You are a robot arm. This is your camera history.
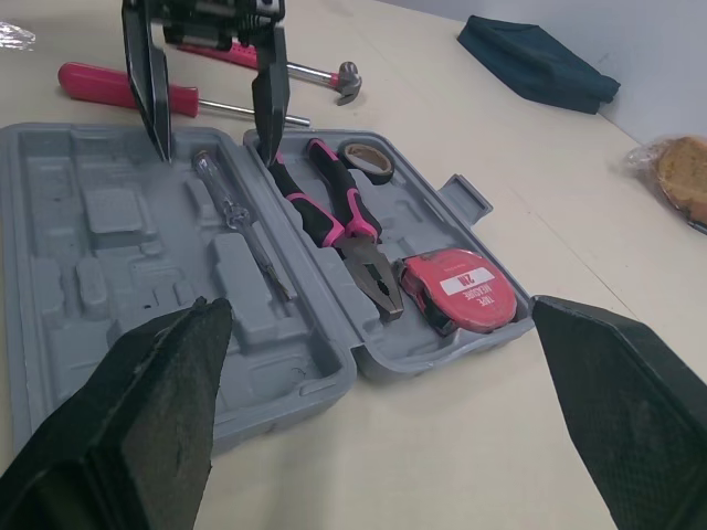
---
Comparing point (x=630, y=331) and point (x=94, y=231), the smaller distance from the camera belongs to point (x=630, y=331).
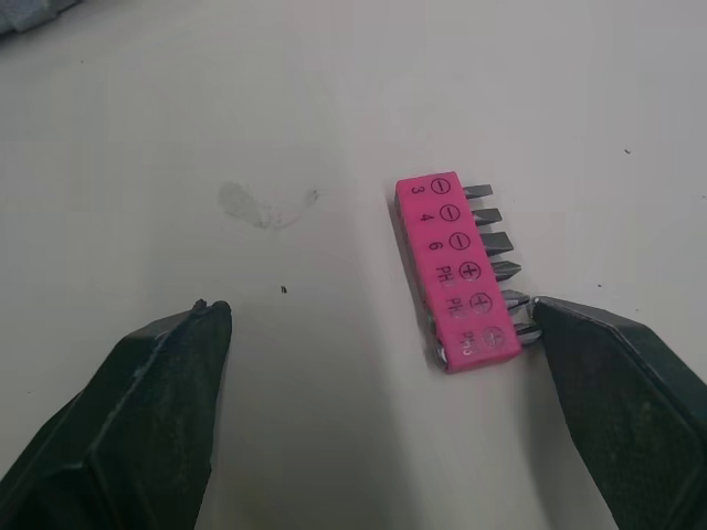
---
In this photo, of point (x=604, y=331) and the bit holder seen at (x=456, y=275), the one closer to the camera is point (x=604, y=331).
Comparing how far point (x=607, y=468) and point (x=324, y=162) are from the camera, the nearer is point (x=607, y=468).
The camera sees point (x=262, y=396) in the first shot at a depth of 18.1 cm.
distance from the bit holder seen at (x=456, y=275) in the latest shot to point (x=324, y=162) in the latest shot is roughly 5.3 cm
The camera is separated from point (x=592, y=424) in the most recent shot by 7.6 cm.
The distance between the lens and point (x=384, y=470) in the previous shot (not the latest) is 19.1 cm.
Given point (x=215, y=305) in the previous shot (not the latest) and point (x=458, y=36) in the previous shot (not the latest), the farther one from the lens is point (x=458, y=36) in the previous shot (not the latest).
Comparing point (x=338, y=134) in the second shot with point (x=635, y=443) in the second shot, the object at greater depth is point (x=338, y=134) in the second shot.
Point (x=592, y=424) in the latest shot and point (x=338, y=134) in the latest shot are 9.8 cm apart.
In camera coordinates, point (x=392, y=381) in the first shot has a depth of 21.8 cm.
